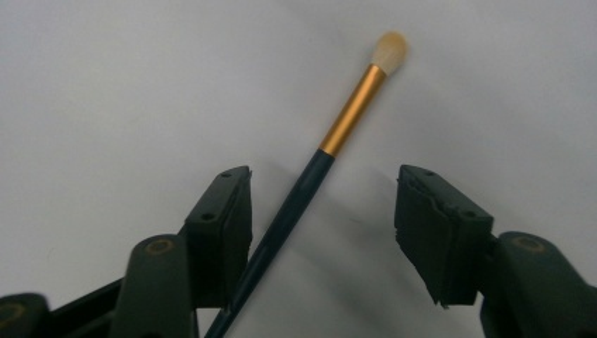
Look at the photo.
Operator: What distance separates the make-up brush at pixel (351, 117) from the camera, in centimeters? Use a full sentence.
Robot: The depth of the make-up brush at pixel (351, 117) is 10.7 cm.
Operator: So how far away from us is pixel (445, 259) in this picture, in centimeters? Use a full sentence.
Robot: From where the picture was taken, pixel (445, 259) is about 6.6 cm away.
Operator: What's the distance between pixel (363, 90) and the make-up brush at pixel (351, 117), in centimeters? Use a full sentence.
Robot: The real-world distance between pixel (363, 90) and the make-up brush at pixel (351, 117) is approximately 1.0 cm.
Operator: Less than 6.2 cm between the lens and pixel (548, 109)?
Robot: No.
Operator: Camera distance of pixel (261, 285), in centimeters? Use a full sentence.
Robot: The estimated depth of pixel (261, 285) from the camera is 11.6 cm.
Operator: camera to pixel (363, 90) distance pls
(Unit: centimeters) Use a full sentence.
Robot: The distance between the lens and pixel (363, 90) is 10.6 cm.
